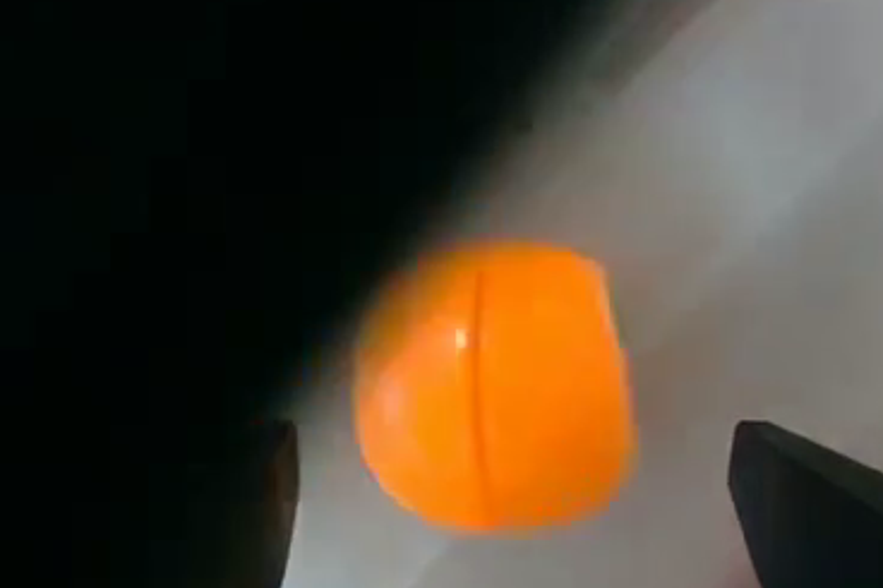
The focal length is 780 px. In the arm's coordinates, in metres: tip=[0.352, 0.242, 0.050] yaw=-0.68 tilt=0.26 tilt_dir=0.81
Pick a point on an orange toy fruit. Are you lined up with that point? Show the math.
Orange toy fruit: at (493, 390)
Going straight down, the gripper lands at: (523, 440)
Gap right in the image ≈ -0.006 m
Gap up in the image ≈ 0.008 m
Image right, in the arm's axes = (cos(yaw), sin(yaw)) = (cos(-0.68), sin(-0.68)) = (0.778, -0.629)
Image up, in the arm's axes = (-sin(yaw), cos(yaw)) = (0.629, 0.778)
Move = gap right × image right + gap up × image up = -0.006 × (0.778, -0.629) + 0.008 × (0.629, 0.778) = (0.000, 0.010) m
New position = tip + move = (0.352, 0.242) + (0.000, 0.010) = (0.352, 0.252) m
Length of the move = √(0.000² + 0.010²) = 0.010 m
Lined up (within 0.02 m)? 0.010 < 0.02, so yes
